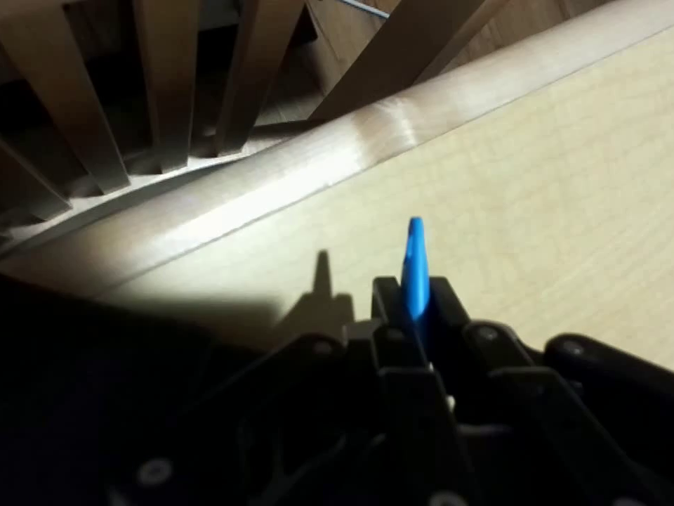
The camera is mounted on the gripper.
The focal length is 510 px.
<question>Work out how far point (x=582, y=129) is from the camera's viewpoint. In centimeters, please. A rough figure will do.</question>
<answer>28 centimeters</answer>
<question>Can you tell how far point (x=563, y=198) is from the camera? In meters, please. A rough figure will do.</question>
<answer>0.27 meters</answer>
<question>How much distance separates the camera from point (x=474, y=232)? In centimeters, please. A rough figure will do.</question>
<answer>25 centimeters</answer>
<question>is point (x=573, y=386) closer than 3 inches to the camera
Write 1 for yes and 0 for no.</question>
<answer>0</answer>
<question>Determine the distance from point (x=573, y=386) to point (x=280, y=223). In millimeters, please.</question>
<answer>134 millimeters</answer>
